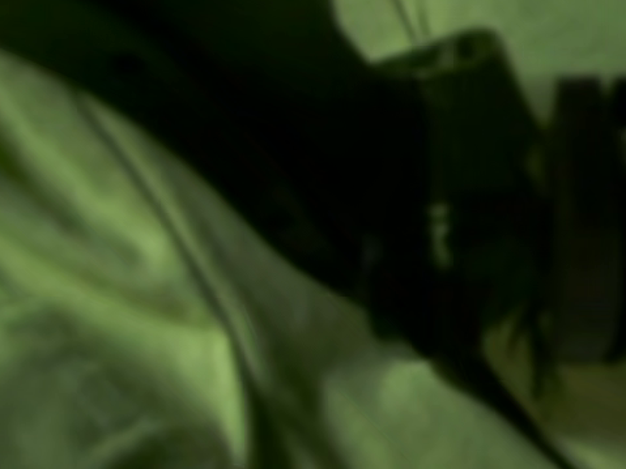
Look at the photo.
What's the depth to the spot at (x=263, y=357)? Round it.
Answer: 12 cm
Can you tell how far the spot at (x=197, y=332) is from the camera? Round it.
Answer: 13 cm
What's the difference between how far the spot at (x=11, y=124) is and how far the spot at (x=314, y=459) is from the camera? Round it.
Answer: 3 cm
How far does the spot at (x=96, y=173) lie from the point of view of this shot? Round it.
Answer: 14 cm
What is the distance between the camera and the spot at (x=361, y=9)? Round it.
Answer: 15 cm
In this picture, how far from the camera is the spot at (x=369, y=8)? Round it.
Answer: 15 cm
